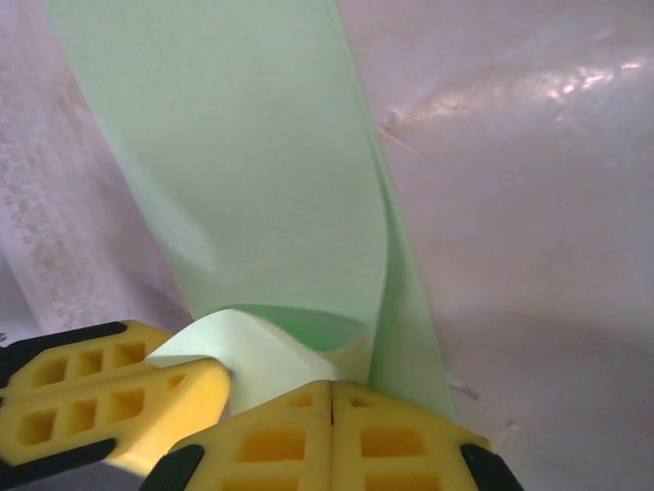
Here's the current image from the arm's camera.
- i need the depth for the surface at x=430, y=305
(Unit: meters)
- Roughly 0.070 meters
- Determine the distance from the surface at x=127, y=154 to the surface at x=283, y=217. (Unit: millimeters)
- Roughly 77 millimeters
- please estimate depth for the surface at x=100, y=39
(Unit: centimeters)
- Roughly 11.7 centimeters
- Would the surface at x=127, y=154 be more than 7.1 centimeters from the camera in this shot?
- Yes
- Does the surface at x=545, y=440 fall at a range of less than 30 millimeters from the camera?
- No
